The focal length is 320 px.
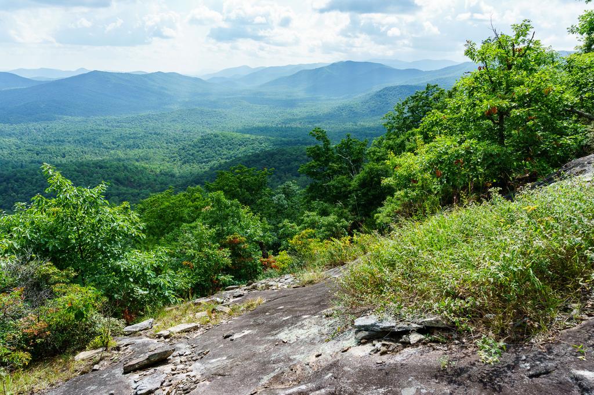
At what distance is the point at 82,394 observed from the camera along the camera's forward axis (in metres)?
4.36

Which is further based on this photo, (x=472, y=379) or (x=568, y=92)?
(x=568, y=92)

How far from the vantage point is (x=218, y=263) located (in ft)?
43.9

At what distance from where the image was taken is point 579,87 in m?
9.12

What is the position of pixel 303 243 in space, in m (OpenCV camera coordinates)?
(0.27, 2.01, 13.92)

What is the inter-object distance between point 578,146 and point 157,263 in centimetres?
1128

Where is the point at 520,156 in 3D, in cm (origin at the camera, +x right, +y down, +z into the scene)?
(532, -99, 759)

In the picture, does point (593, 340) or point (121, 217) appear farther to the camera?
point (121, 217)

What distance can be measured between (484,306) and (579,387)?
90cm

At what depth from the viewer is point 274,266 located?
15.9 metres

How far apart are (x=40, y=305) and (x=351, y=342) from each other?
6.49m

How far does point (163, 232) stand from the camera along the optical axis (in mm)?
24891

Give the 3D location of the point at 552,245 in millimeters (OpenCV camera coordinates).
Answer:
(2410, 457, 3014)

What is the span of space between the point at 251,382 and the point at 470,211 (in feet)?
12.4

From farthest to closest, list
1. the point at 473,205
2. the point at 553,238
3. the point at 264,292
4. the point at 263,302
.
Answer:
the point at 264,292
the point at 263,302
the point at 473,205
the point at 553,238

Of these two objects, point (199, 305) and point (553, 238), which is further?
point (199, 305)

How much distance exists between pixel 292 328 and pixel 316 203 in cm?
2122

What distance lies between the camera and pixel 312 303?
17.7 ft

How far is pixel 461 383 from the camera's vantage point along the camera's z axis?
2.49 metres

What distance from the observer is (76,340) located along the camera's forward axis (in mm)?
6344

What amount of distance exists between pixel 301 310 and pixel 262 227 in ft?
52.9

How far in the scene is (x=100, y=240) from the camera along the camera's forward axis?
849cm

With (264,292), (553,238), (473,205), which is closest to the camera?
(553,238)
